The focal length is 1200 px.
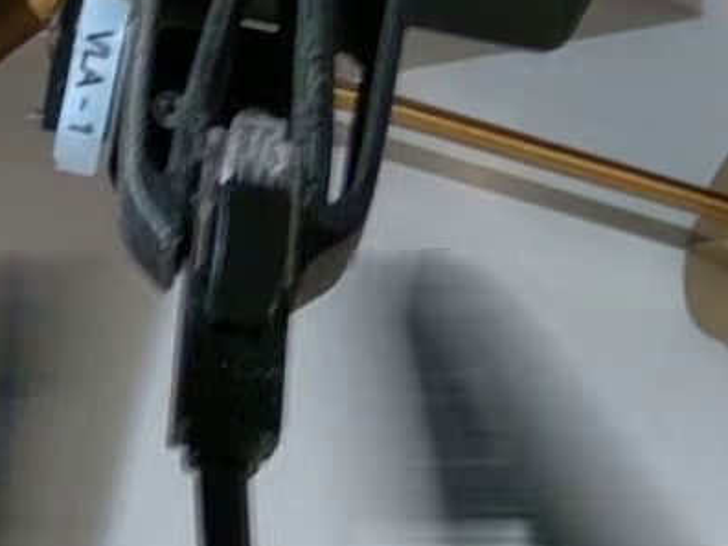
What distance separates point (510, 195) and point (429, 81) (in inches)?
3.26

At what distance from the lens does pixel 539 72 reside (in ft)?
2.371

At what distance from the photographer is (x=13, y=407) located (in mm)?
477

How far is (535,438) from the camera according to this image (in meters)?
0.573

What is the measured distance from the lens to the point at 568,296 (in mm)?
631

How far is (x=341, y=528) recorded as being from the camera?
1.662 ft

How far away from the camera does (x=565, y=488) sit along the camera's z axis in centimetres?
56.4

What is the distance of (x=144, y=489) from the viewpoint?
1.575 ft

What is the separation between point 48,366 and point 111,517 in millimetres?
72

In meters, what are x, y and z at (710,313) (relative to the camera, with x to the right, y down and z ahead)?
(0.165, 0.021, 0.633)

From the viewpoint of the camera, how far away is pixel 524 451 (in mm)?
567

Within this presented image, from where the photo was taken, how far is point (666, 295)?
0.658m

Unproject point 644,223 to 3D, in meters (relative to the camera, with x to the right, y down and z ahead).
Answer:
(0.143, -0.025, 0.679)

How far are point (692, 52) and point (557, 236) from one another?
0.665 feet

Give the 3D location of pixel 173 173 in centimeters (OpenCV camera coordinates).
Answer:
(-2.4, -1.2, 14.9)
